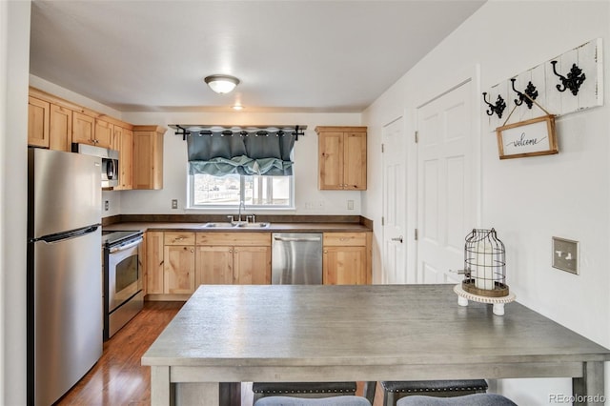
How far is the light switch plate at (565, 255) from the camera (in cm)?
121.7
